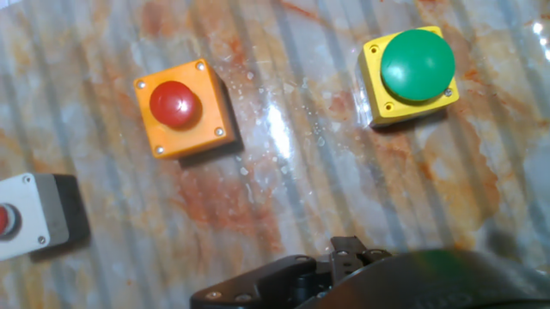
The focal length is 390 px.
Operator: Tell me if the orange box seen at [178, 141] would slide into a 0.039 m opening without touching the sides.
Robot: no
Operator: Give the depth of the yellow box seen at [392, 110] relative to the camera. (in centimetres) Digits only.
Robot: 35
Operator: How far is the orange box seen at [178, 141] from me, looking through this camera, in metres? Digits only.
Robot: 0.36
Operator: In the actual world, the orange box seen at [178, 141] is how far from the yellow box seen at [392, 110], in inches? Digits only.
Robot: 8
